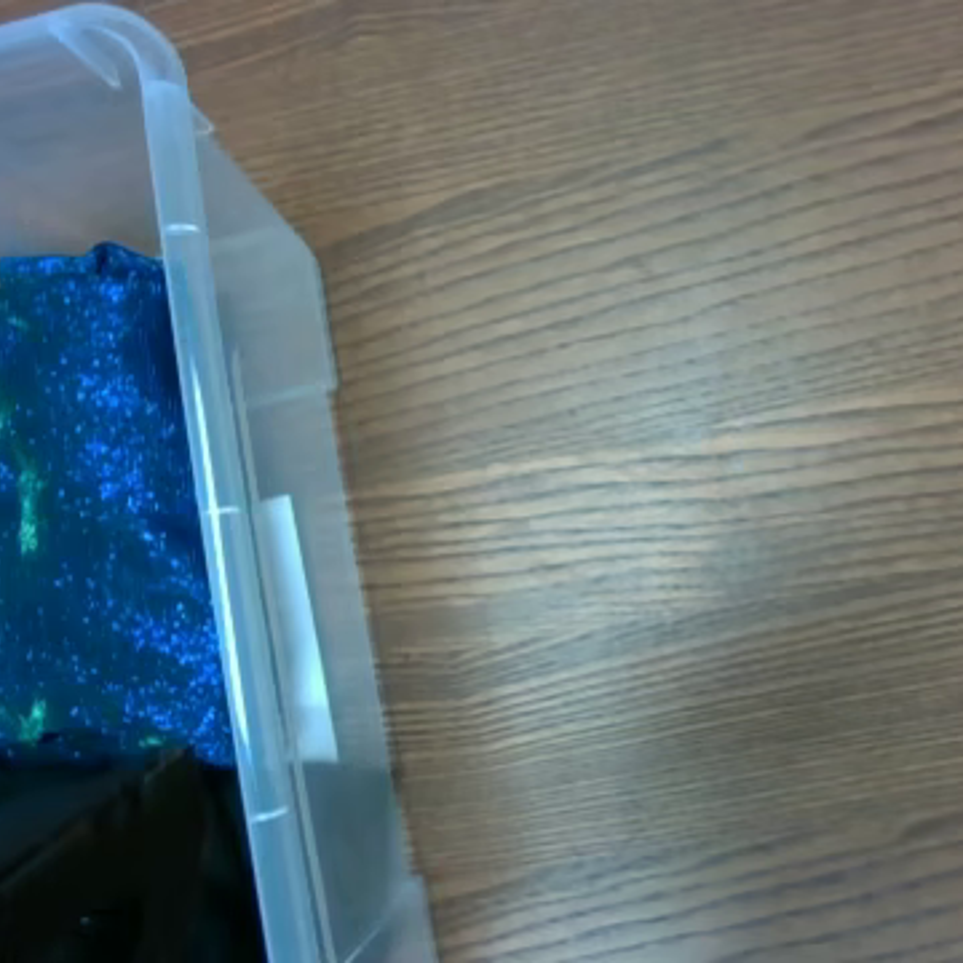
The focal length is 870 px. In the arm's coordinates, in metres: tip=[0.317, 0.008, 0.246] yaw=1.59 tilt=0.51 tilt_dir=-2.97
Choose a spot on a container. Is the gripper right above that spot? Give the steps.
Container: at (12, 143)
Spot straight below the gripper: (661, 612)
Error right in the image ≈ -0.216 m
Error up in the image ≈ 0.158 m
Image right, in the arm's axes = (cos(yaw), sin(yaw)) = (cos(1.59), sin(1.59)) = (-0.019, 1.000)
Image up, in the arm's axes = (-sin(yaw), cos(yaw)) = (-1.000, -0.019)
Move = error right * image right + error up * image up = -0.216 * (-0.019, 1.000) + 0.158 * (-1.000, -0.019) = (-0.154, -0.219) m
Goal = tip + move = (0.317, 0.008) + (-0.154, -0.219) = (0.163, -0.211) m
Length of the move = sqrt((-0.154)^2 + (-0.219)^2) = 0.268 m
Lined up (within 0.02 m)? 0.268 >= 0.02, so no
